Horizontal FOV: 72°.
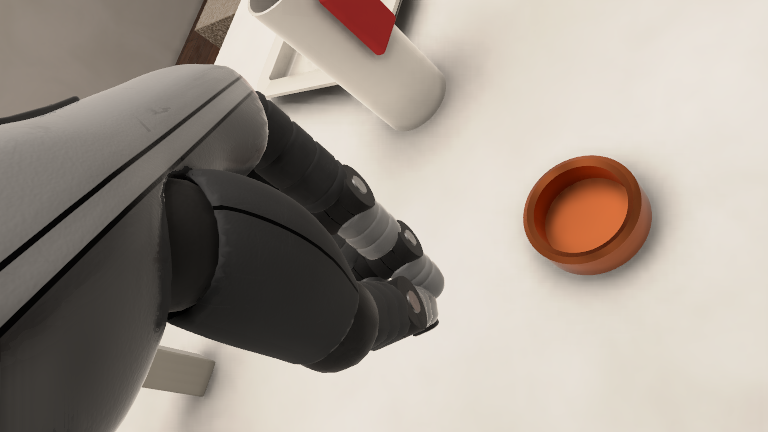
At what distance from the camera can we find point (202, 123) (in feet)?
0.327

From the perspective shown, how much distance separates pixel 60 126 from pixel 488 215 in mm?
273

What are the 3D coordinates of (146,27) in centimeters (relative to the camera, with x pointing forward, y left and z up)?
(316.7, 142.9, 113.4)

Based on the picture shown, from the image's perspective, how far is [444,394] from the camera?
0.972 ft

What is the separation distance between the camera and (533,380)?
267mm

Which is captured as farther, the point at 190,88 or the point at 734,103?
the point at 734,103

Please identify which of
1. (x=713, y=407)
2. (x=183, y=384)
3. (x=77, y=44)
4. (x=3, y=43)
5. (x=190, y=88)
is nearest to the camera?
(x=190, y=88)

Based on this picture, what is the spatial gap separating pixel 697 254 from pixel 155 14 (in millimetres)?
3560

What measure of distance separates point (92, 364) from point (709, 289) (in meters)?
0.248

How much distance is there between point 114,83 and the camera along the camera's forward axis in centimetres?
304.6

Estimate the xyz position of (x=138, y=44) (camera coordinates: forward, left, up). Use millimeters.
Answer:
(3136, 1463, 1022)

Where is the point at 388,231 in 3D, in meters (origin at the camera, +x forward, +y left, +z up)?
(0.162, -0.001, -0.005)

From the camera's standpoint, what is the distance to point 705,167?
0.254m

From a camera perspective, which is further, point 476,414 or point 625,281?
point 476,414

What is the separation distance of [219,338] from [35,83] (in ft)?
10.815

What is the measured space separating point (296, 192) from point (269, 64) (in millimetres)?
431

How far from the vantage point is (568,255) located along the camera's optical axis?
10.25 inches

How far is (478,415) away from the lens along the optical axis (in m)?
0.279

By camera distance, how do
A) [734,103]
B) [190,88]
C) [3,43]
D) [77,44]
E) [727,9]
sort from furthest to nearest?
[77,44] > [3,43] > [727,9] > [734,103] > [190,88]

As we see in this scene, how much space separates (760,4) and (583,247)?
0.497ft

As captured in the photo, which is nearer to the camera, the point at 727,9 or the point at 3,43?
the point at 727,9

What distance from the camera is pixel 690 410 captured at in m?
0.221

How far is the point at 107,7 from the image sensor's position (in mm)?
3003
